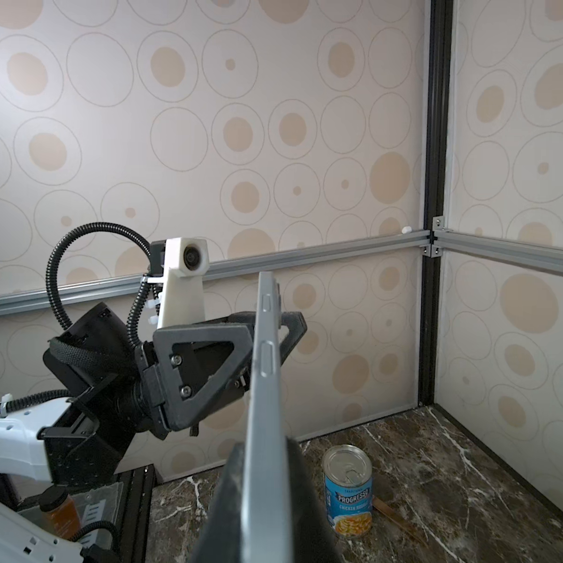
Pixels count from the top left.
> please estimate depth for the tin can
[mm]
Around 554 mm.
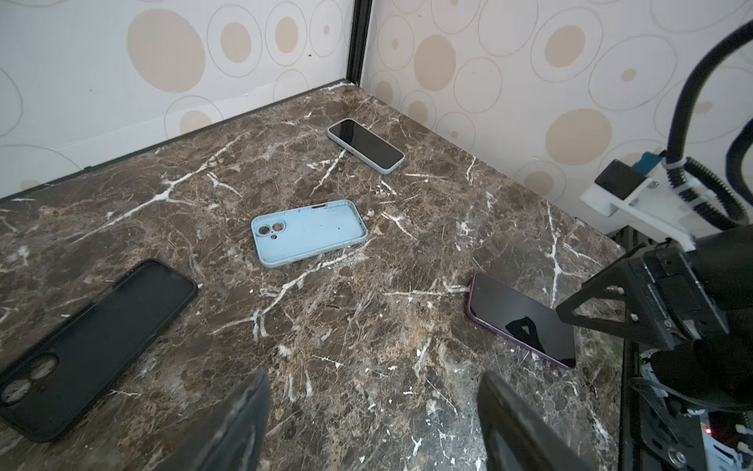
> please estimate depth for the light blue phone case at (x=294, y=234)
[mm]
Around 362 mm.
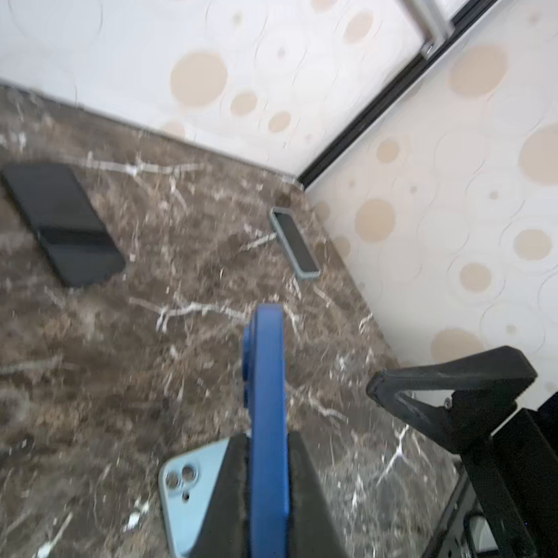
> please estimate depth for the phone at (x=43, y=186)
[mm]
Around 382 mm.
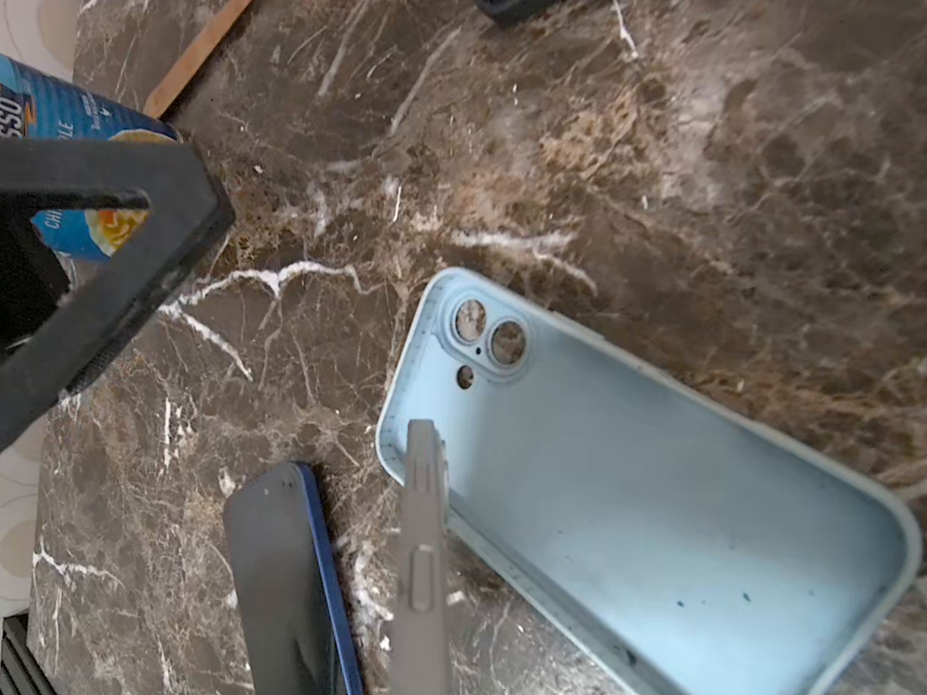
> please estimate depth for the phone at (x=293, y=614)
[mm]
Around 252 mm.
